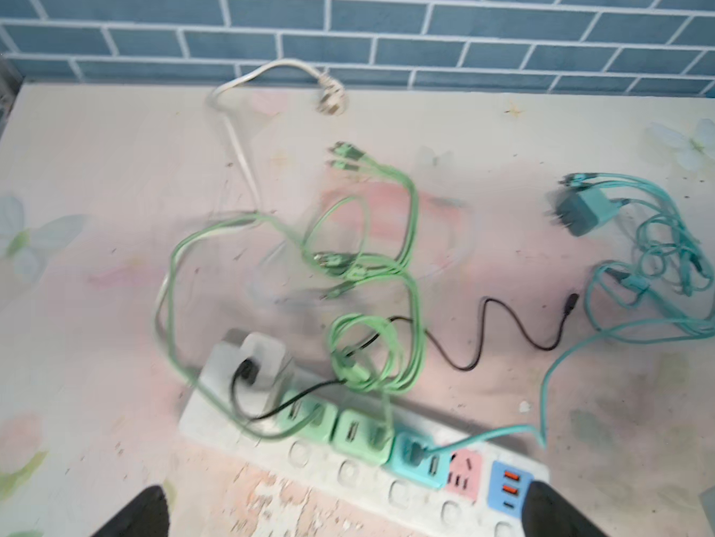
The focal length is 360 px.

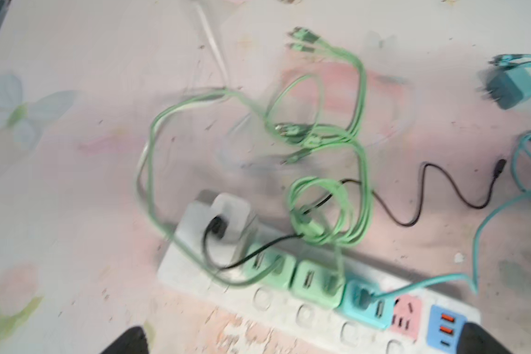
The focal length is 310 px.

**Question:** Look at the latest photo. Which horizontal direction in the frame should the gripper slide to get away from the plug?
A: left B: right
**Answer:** A: left

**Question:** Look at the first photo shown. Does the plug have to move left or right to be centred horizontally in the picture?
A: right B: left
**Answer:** B: left

